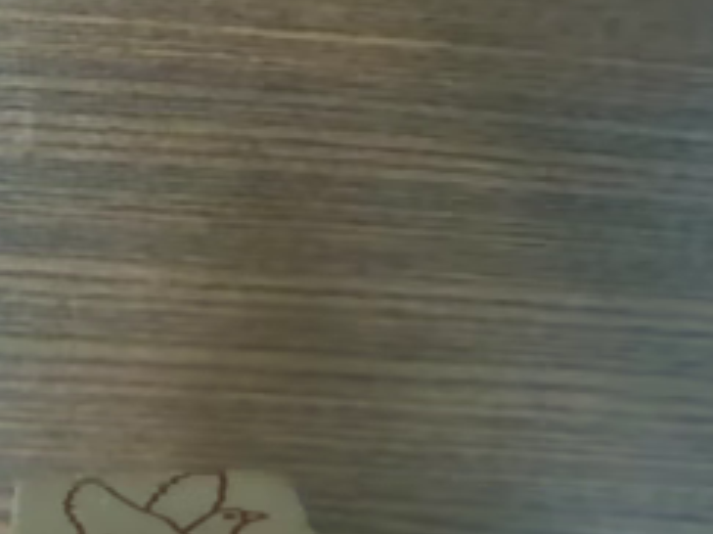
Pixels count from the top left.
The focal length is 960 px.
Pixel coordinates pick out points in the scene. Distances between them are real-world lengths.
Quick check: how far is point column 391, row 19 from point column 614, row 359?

6.1 cm

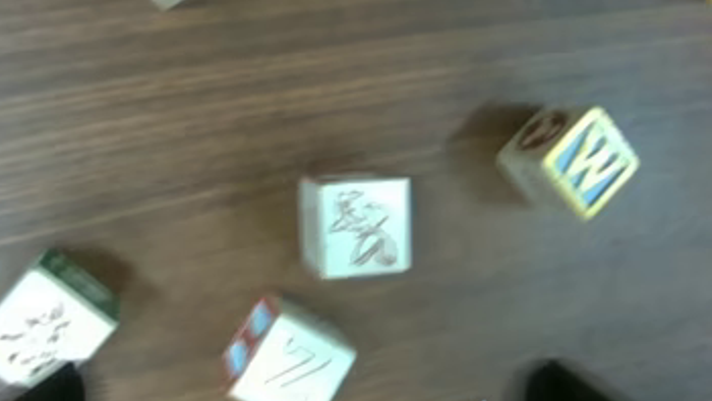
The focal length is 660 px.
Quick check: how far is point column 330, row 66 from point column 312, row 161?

3.5 cm

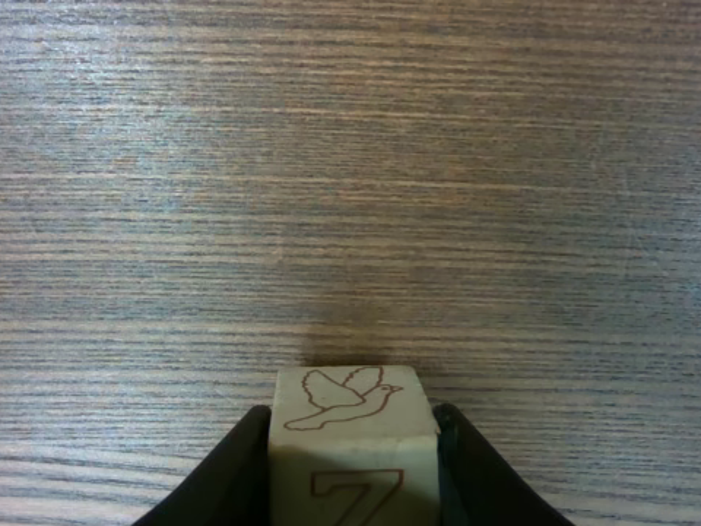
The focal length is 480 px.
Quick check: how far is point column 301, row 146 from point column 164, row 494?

9.6 cm

